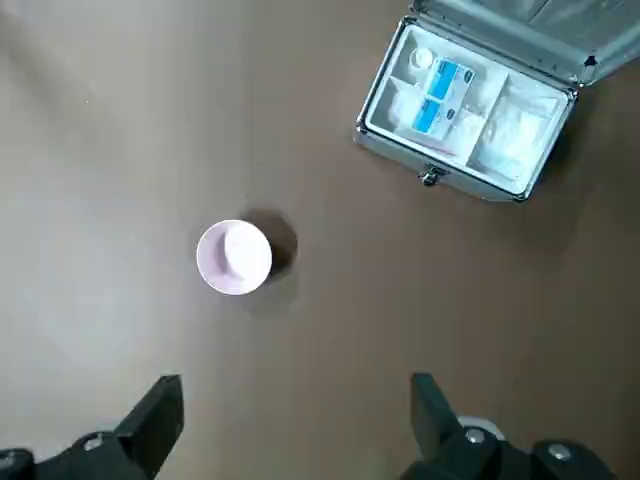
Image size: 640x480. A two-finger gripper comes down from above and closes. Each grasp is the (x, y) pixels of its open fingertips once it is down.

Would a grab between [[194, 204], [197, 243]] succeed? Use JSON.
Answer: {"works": false, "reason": "finger_hits_object"}

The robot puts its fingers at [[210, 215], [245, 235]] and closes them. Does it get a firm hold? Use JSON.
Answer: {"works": false, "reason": "slips"}

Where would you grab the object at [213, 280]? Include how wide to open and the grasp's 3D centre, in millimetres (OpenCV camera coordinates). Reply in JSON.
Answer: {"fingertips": [[217, 217], [227, 235]], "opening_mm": 33, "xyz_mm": [-161, -25, 634]}

